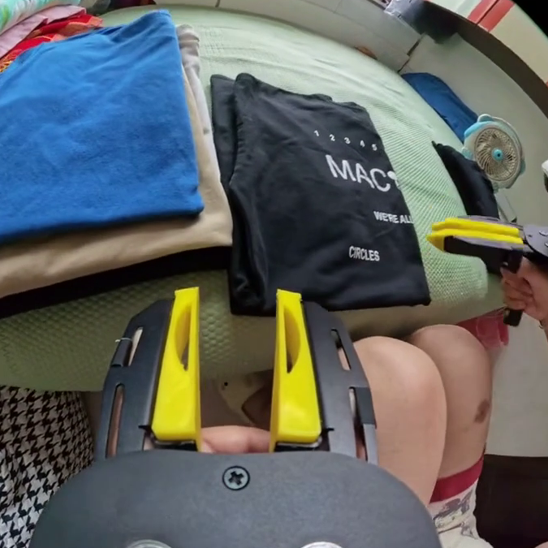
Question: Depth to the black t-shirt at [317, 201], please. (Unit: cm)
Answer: 28.4 centimeters.

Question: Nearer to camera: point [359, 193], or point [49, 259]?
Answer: That would be point [49, 259].

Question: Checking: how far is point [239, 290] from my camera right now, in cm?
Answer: Its depth is about 20.5 centimeters.

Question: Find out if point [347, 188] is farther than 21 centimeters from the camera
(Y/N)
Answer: Y

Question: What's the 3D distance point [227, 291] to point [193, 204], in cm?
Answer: Roughly 8.5 centimeters.

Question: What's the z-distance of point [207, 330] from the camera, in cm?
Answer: It's roughly 19.8 centimeters from the lens.

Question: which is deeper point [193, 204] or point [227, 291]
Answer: Point [227, 291], by depth.

